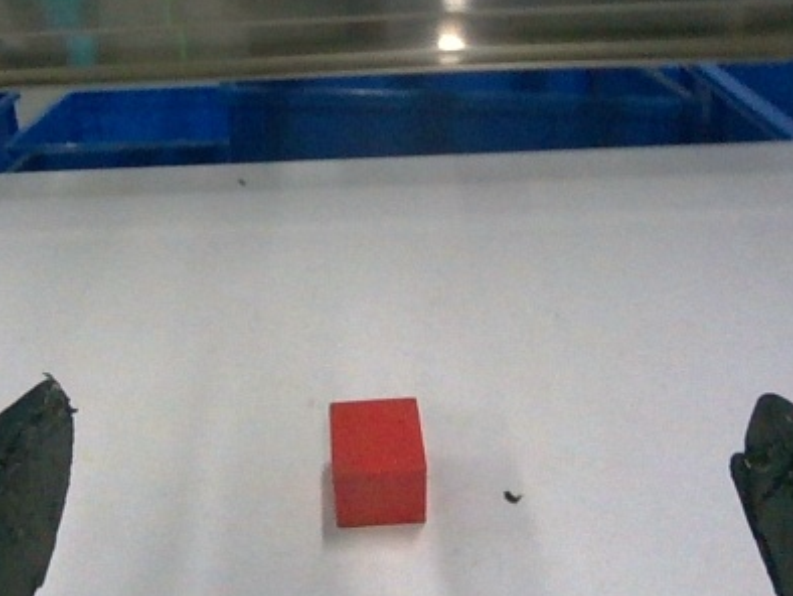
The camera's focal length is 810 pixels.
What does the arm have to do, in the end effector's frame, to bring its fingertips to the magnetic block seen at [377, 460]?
0.005 m to the right; 0.153 m down; 0.141 m forward

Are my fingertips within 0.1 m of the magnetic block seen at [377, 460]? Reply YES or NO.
NO

